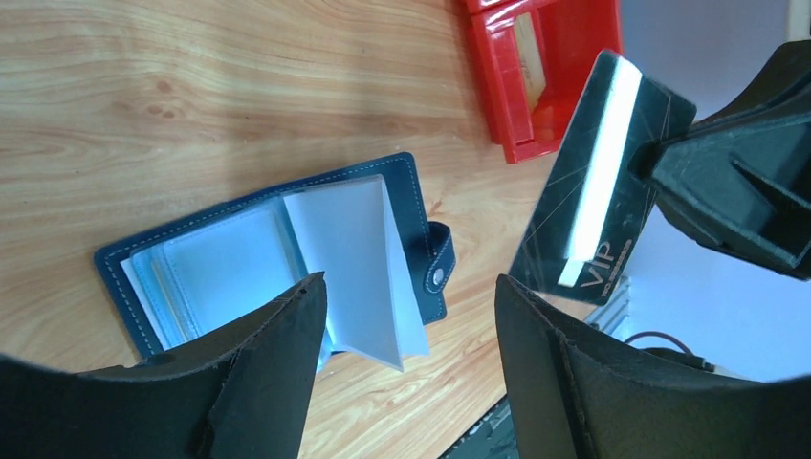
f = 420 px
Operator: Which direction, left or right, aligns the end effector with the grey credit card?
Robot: right
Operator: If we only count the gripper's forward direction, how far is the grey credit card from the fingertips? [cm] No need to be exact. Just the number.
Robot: 2
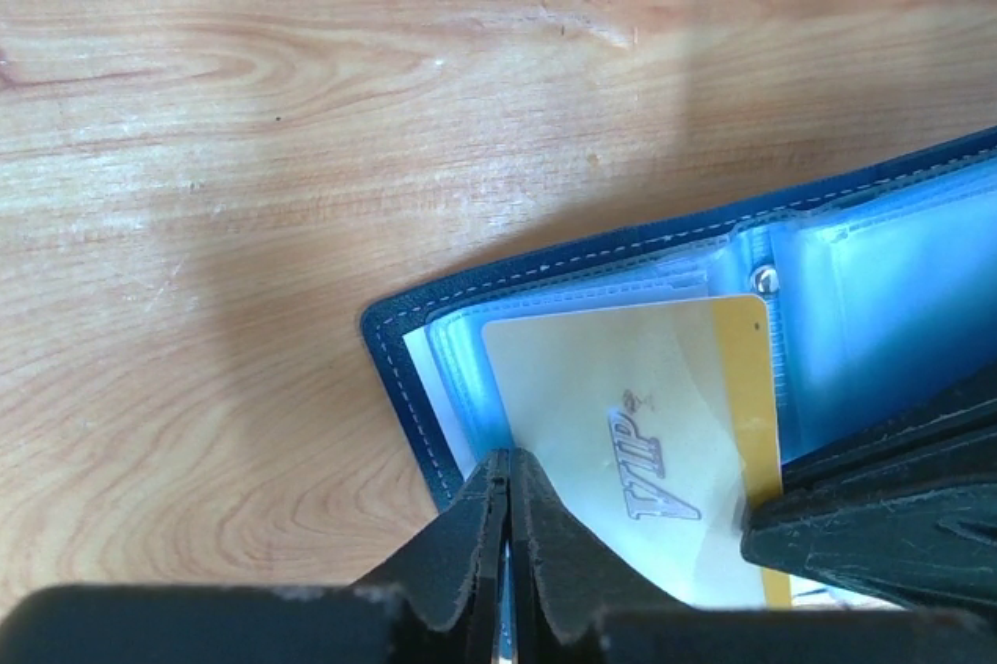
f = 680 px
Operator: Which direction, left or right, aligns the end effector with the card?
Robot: right
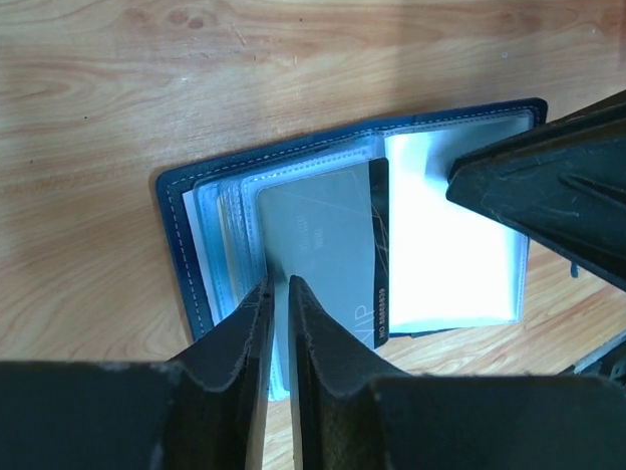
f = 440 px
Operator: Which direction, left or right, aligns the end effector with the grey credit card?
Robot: right
